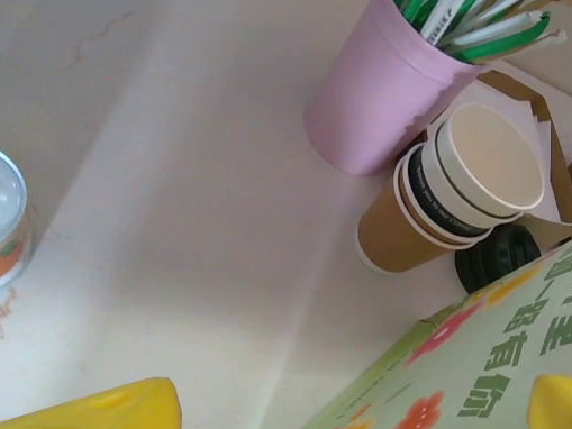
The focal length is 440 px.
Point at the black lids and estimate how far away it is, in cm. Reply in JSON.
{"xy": [498, 257], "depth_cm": 42.4}
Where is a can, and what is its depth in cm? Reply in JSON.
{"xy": [0, 230], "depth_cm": 22.4}
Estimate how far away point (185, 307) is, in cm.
31.1
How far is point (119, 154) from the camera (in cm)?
33.5
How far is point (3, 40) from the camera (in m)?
0.330
